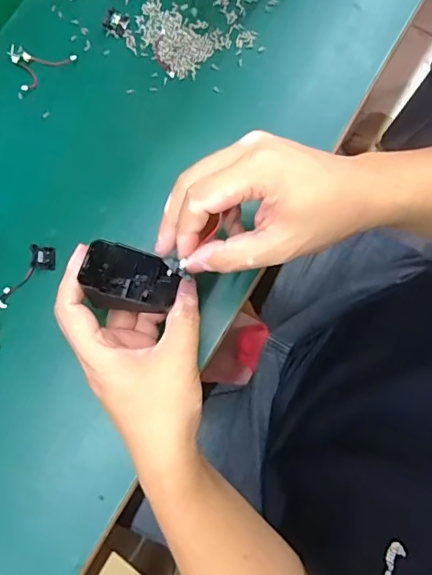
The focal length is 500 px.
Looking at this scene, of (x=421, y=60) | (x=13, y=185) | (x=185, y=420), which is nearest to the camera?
(x=185, y=420)

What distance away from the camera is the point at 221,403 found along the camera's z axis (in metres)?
0.597

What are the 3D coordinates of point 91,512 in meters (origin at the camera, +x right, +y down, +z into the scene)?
(-0.104, 0.185, 0.416)

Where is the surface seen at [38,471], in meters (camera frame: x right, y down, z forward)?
(-0.151, 0.155, 0.422)

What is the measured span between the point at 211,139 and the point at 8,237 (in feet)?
0.705

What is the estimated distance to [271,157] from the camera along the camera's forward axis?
0.303m

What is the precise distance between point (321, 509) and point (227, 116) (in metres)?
0.354

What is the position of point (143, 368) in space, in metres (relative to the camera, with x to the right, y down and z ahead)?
(-0.050, 0.054, 0.338)

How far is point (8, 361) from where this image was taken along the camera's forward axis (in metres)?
0.432

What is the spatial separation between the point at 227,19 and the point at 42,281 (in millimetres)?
316

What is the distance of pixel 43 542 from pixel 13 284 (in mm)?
217

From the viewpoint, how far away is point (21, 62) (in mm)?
460

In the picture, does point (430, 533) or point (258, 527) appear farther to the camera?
point (258, 527)

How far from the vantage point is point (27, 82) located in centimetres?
45.9

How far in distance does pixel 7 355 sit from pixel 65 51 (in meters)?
0.298

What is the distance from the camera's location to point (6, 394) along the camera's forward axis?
430mm

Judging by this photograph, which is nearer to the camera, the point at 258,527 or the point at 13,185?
the point at 258,527

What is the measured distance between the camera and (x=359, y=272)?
0.560 m

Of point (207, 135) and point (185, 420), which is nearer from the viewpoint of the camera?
point (185, 420)

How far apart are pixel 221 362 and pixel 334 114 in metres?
0.728

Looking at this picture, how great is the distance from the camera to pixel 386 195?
1.089ft

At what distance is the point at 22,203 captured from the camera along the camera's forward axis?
451 millimetres

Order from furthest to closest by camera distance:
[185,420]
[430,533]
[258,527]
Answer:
[258,527], [185,420], [430,533]
